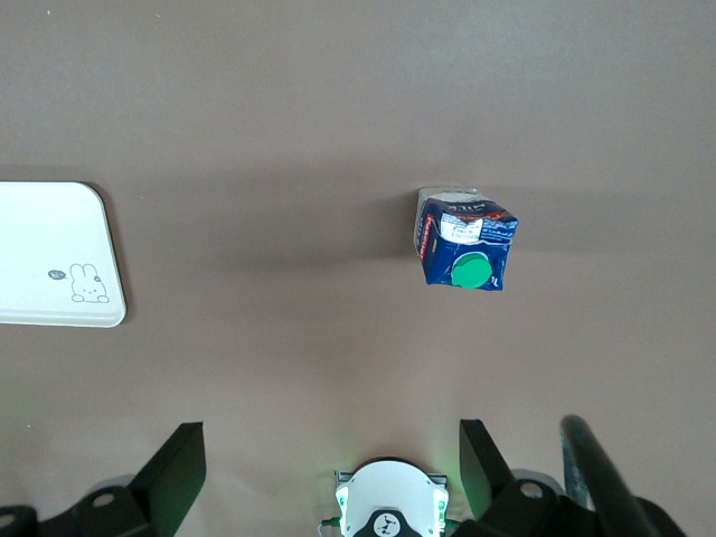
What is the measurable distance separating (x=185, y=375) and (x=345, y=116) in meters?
0.469

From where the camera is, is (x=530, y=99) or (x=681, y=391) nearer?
(x=530, y=99)

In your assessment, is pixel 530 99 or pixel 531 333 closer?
pixel 530 99

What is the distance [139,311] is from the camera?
65.1 centimetres

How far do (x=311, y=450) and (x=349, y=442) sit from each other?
0.068m

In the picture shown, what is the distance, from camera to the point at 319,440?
710 mm

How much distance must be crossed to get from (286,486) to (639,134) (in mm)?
749

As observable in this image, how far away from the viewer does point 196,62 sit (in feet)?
1.688

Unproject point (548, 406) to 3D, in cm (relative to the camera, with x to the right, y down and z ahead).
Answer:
(28.2, 20.5, 64.5)

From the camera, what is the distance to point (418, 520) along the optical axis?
638 millimetres

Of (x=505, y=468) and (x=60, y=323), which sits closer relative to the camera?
(x=505, y=468)

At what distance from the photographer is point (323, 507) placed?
2.515 feet

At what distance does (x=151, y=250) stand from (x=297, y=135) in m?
0.268

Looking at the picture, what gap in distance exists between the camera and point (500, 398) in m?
0.648

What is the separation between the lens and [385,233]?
571 mm

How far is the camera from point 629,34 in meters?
0.463

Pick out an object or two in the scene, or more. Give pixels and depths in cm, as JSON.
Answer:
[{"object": "milk", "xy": [464, 242], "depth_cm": 35.3}, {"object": "cream tray", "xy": [45, 257], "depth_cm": 62.8}]

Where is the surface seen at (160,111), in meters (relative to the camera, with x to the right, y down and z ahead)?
(-0.251, -0.200, 0.539)
